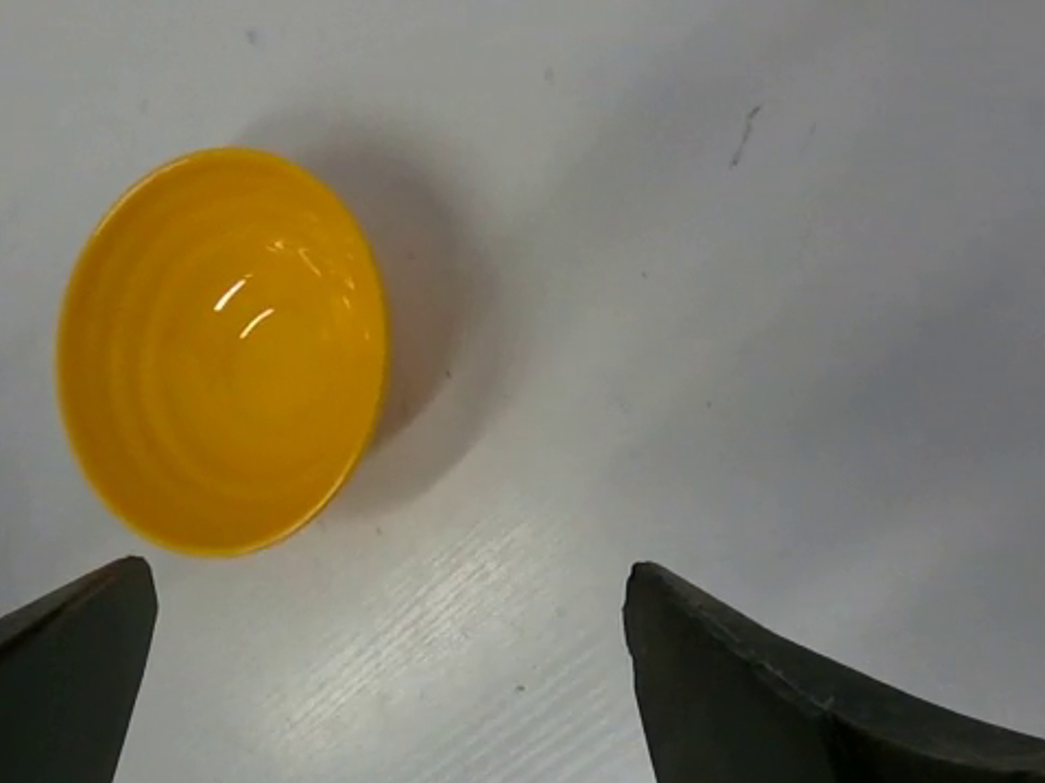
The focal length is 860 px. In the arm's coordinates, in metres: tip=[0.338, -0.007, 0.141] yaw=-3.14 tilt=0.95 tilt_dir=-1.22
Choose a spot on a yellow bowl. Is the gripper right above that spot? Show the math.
Yellow bowl: at (225, 317)
Where the gripper would land: (588, 531)
Gap right in the image ≈ -0.124 m
Gap up in the image ≈ 0.072 m
Image right, in the arm's axes = (cos(yaw), sin(yaw)) = (cos(-3.14), sin(-3.14)) = (-1.000, -0.002)
Image up, in the arm's axes = (-sin(yaw), cos(yaw)) = (0.002, -1.000)
Move = gap right × image right + gap up × image up = -0.124 × (-1.000, -0.002) + 0.072 × (0.002, -1.000) = (0.124, -0.072) m
Target = tip + move = (0.338, -0.007) + (0.124, -0.072) = (0.462, -0.079) m
Distance to move = √(0.124² + (-0.072)²) = 0.143 m
Lined up (within 0.02 m)? 0.143 ≥ 0.02, so no
